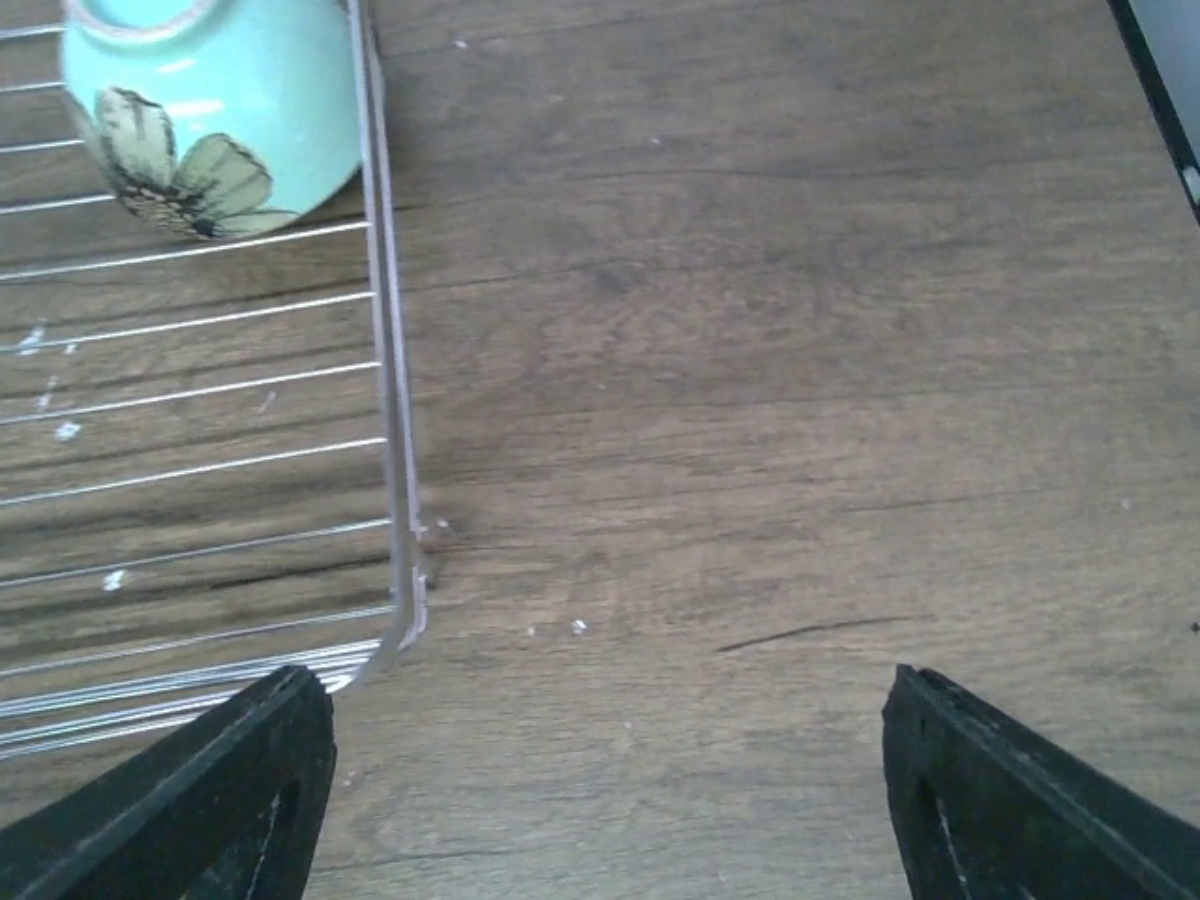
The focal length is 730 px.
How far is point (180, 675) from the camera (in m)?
0.267
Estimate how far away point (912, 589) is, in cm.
27.1
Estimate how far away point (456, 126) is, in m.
0.327
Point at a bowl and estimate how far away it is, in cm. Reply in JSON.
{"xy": [216, 104], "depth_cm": 24.6}
